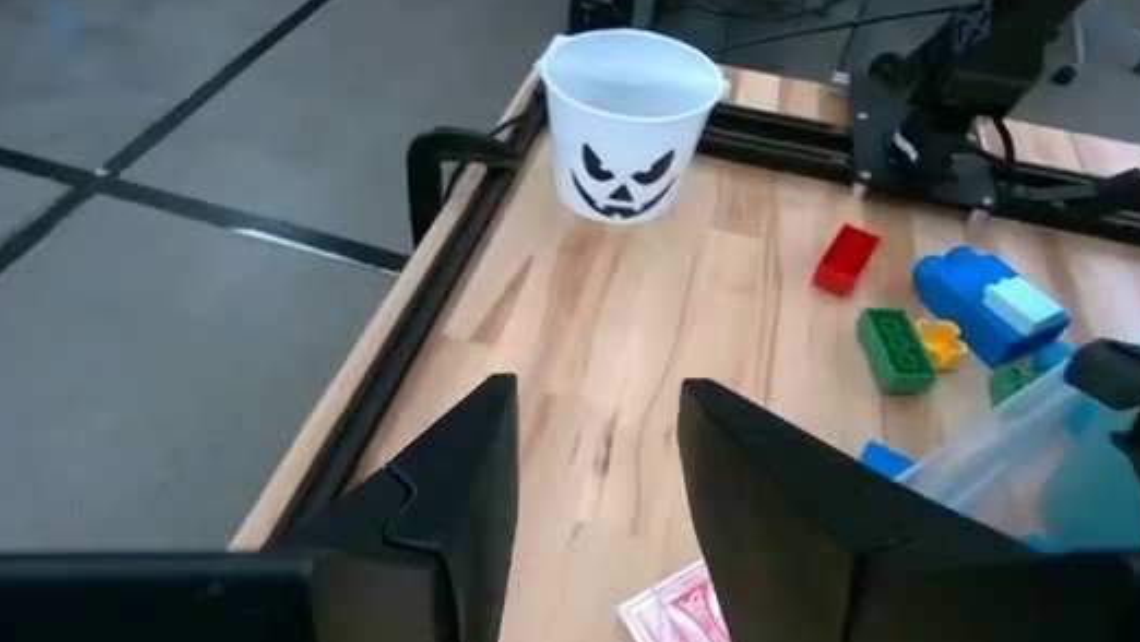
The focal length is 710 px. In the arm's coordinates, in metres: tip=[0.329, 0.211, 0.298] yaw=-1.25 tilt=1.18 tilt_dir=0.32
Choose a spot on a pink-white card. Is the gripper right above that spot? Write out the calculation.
Pink-white card: pixel (682, 621)
Going straight down, the gripper lands: below the picture
Offset right in the picture ≈ 0.061 m
Offset up in the picture ≈ 0.086 m
Picture right, in the arm's axes = (cos(yaw), sin(yaw)) = (cos(-1.25), sin(-1.25)) = (0.315, -0.949)
Picture up, in the arm's axes = (-sin(yaw), cos(yaw)) = (0.949, 0.315)
Move = offset right × picture right + offset up × picture up = 0.061 × (0.315, -0.949) + 0.086 × (0.949, 0.315) = (0.101, -0.031) m
Target = tip + move = (0.329, 0.211) + (0.101, -0.031) = (0.430, 0.180) m
Distance to move = √(0.101² + (-0.031)²) = 0.106 m
Lined up (within 0.02 m)? 0.106 ≥ 0.02, so no
